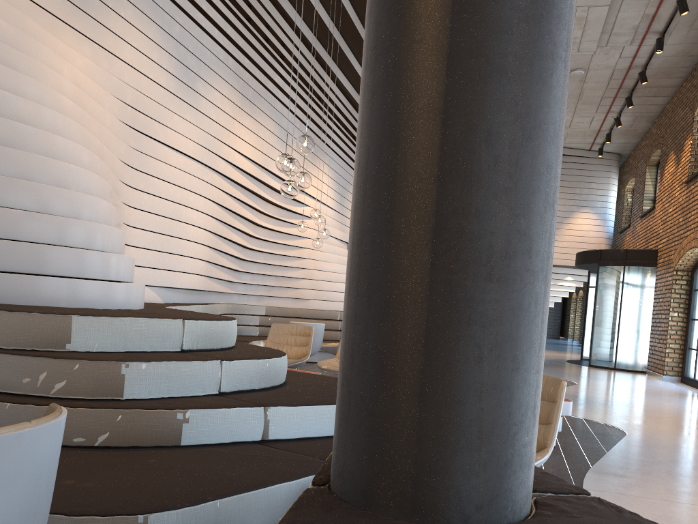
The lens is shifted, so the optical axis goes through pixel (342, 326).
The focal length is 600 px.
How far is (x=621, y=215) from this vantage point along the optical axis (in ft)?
60.9

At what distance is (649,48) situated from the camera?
36.3 ft

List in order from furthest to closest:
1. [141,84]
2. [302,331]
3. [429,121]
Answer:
[302,331] → [141,84] → [429,121]

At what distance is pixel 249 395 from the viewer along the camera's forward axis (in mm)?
3043

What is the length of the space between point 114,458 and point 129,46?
445 cm

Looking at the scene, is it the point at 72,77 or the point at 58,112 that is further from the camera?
the point at 72,77

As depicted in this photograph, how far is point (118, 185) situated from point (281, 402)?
3.23 metres

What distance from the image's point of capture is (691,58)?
37.1ft

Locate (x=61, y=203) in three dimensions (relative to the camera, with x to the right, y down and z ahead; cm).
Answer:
(-169, -74, 362)

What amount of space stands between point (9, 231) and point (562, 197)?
1729 cm

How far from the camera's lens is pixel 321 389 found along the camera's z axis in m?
3.41

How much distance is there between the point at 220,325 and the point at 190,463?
1125mm

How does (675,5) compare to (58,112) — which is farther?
(675,5)

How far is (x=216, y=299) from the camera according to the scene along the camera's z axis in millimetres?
8992

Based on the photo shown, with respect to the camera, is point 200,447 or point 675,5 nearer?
point 200,447

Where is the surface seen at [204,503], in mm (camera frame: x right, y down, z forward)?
(-451, 578, 1975)

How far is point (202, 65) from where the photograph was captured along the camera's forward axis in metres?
6.67

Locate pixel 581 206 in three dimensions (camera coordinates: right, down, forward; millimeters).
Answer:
(7217, -3630, 18090)

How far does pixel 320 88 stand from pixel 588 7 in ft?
14.9

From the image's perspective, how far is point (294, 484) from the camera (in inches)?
90.3

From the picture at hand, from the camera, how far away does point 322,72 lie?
10709 millimetres

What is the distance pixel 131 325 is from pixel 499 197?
2.34m

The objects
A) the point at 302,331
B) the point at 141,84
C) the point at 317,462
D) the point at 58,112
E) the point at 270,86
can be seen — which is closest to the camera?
the point at 317,462
